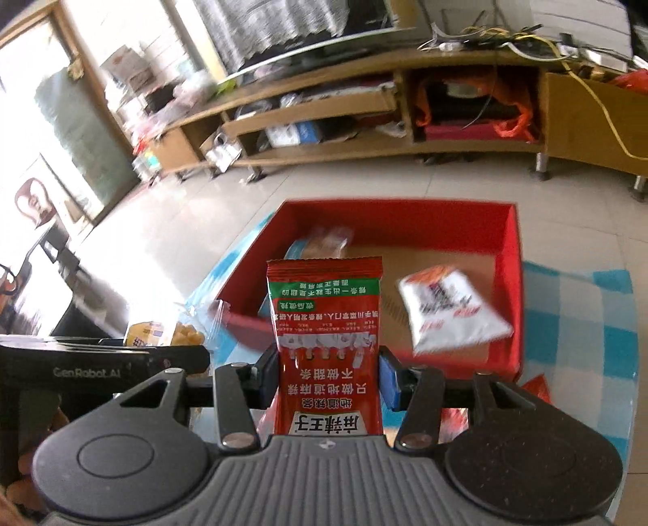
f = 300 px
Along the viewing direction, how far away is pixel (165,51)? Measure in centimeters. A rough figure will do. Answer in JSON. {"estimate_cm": 118}
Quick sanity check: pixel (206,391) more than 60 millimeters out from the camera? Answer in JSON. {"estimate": true}
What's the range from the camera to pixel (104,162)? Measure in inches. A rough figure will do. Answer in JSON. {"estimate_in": 80}
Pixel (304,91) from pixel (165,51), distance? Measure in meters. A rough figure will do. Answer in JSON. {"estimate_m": 1.16}
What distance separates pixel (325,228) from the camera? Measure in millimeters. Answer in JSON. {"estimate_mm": 388}
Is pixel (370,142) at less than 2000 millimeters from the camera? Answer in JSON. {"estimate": true}
